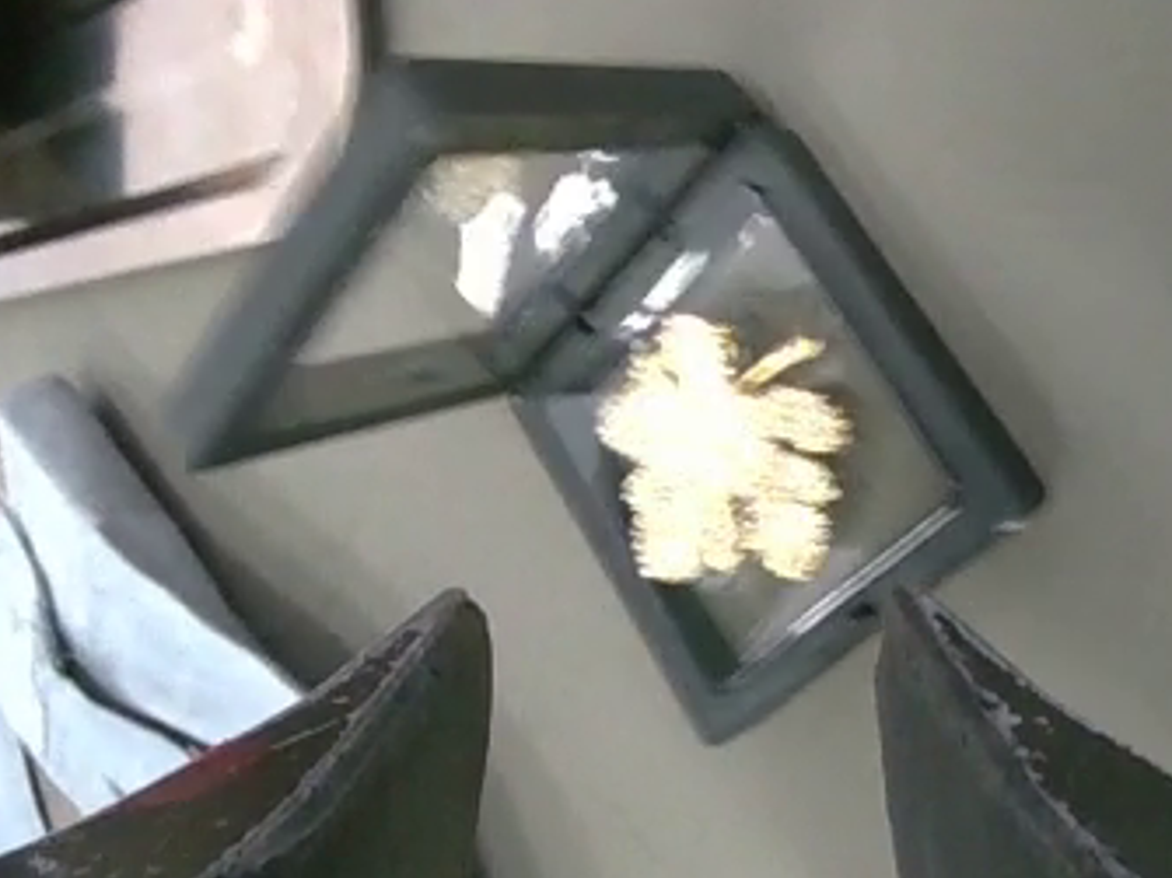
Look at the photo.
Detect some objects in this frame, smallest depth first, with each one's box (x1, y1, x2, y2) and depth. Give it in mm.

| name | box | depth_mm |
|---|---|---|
| black hinged box | [175, 59, 1043, 742] | 206 |
| gold earring | [598, 315, 854, 584] | 209 |

